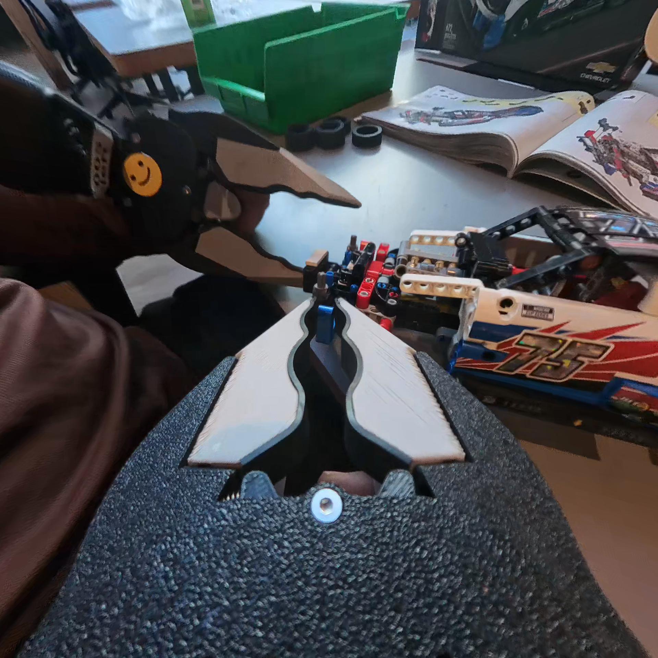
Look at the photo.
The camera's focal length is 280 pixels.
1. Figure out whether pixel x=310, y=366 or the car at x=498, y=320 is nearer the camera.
The car at x=498, y=320
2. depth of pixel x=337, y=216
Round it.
0.30 m
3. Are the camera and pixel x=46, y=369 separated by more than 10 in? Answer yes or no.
No
